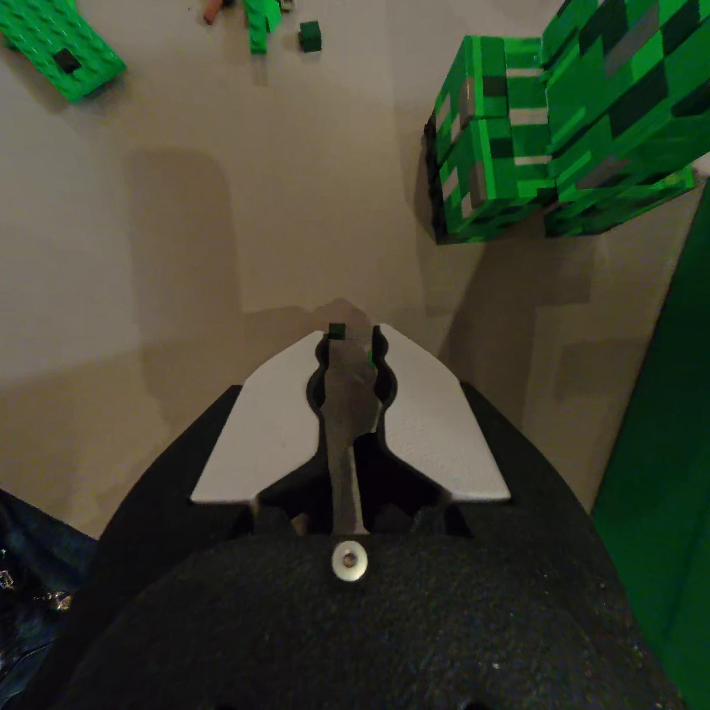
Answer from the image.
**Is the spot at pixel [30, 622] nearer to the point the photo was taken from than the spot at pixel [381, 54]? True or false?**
False

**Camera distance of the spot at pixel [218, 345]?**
0.155 m

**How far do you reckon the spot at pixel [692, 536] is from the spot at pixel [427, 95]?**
0.244 m

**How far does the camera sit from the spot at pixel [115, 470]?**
0.149 m

